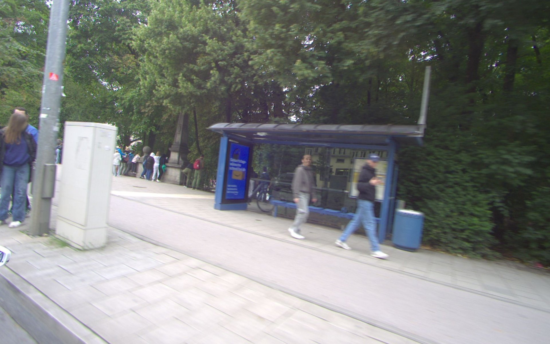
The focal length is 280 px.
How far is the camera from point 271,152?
31.3ft

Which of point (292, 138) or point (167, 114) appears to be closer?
point (292, 138)

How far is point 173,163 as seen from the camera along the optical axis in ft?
50.8

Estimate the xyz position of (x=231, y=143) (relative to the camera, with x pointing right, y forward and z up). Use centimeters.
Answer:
(-134, 848, 106)

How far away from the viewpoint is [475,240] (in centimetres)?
640

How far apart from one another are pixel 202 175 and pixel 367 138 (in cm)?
944

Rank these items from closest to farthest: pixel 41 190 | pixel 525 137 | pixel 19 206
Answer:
1. pixel 41 190
2. pixel 19 206
3. pixel 525 137

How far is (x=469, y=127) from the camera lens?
271 inches

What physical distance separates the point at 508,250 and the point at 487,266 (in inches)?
88.0

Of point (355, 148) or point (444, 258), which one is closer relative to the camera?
point (444, 258)

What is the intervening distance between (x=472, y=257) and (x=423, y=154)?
8.29 ft

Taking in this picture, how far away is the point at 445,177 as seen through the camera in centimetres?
692

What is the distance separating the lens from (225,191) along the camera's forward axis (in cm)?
841

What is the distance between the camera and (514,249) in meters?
7.11

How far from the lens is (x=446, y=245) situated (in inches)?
263

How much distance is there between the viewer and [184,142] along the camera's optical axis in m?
15.8

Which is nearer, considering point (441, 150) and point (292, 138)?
point (441, 150)

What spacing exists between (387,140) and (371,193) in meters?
2.67

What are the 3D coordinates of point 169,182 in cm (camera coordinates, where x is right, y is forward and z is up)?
(-590, 1564, -13)

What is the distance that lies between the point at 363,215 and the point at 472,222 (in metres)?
3.09

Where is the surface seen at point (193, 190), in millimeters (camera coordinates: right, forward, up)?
(-4047, 13816, -487)

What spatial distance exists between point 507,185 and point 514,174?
46.6 inches

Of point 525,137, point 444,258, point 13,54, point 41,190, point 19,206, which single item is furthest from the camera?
point 13,54
